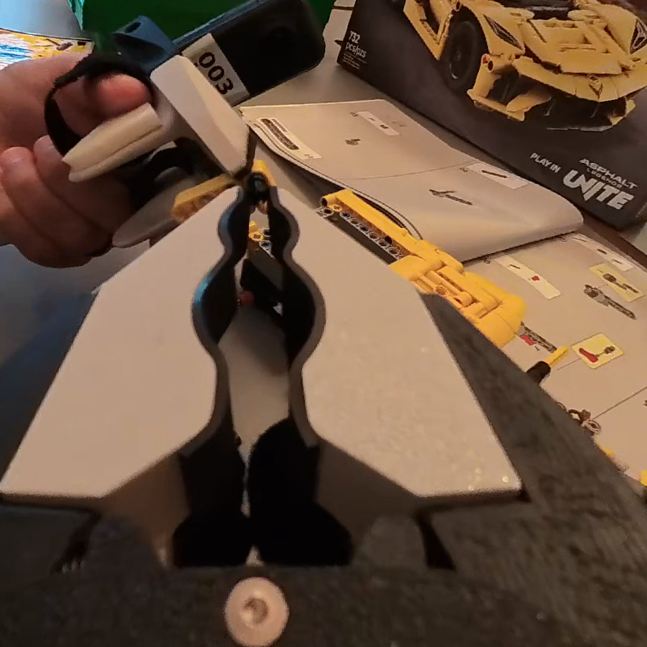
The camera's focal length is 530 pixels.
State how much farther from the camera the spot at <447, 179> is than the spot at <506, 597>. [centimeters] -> Taking the spot at <506, 597> as the reference, the spot at <447, 179> is farther away by 40.7 cm.
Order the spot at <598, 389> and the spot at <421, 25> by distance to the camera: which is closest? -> Comparing how far the spot at <598, 389> and the spot at <421, 25> are from the camera, the nearer is the spot at <598, 389>.
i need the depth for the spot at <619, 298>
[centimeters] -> The camera sees the spot at <619, 298> at a depth of 40.6 cm.
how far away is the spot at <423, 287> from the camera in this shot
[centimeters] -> From the lens, the spot at <423, 287> is about 25.9 cm away.
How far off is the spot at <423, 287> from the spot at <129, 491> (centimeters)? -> As the crow flies, the spot at <129, 491> to the spot at <423, 287> is 20.9 cm.
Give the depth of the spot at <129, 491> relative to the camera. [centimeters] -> Along the camera's viewing axis, the spot at <129, 491> is 6.6 cm out.
